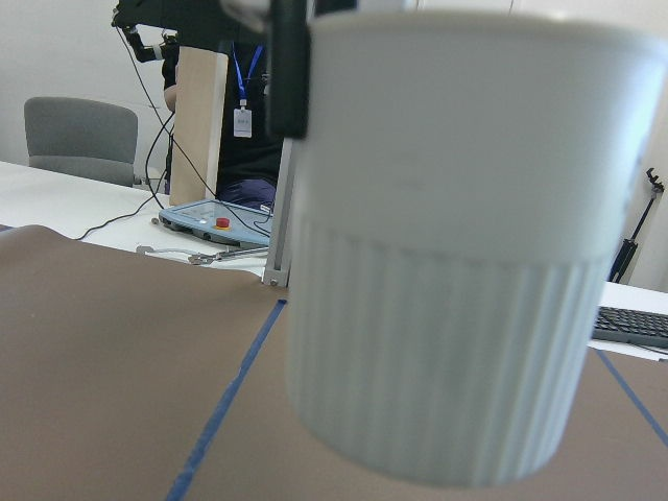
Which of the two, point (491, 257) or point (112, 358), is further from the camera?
point (112, 358)

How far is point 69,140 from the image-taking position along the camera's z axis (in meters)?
2.079

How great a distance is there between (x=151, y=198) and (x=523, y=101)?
4.286 feet

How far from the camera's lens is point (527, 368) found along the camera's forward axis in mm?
123

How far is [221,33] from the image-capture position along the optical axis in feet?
3.726

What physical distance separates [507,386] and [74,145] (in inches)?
92.40

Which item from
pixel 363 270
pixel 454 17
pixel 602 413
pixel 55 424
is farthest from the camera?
pixel 602 413

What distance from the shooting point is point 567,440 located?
1.400 feet

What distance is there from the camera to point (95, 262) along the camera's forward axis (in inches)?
23.75

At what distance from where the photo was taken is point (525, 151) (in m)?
0.104

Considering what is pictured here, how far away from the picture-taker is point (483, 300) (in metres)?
0.115

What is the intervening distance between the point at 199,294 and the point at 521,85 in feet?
1.695

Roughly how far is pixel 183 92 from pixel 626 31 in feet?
3.990

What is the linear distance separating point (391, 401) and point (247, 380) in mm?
325

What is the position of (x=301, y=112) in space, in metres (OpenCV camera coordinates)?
(-0.009, -0.037, 0.130)

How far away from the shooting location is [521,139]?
103mm

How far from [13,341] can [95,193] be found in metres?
0.931

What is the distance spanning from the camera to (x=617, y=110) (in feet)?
0.349

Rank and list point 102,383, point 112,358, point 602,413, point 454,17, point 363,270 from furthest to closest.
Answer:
point 602,413
point 112,358
point 102,383
point 363,270
point 454,17

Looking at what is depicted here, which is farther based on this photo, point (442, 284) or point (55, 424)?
point (55, 424)

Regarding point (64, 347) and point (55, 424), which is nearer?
point (55, 424)

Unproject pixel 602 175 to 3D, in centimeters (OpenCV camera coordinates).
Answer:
(6.2, -1.7, 11.1)

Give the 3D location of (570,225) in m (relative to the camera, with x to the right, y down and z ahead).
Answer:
(0.055, -0.005, 0.112)
